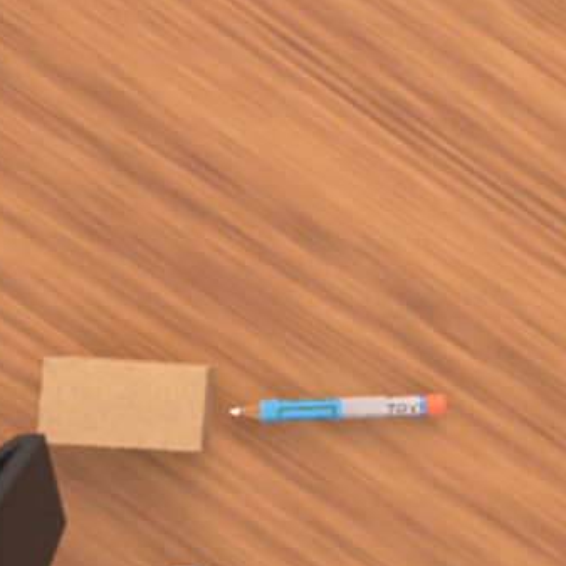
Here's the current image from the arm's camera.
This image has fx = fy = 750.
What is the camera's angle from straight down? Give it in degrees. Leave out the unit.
4
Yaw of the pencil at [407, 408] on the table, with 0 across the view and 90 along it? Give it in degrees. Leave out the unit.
1
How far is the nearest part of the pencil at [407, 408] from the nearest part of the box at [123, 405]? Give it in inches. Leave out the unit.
0.3
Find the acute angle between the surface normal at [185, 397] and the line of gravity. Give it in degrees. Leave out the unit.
0
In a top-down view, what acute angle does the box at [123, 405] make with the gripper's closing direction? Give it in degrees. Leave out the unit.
4
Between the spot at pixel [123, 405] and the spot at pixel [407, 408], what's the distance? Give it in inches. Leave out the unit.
4.3
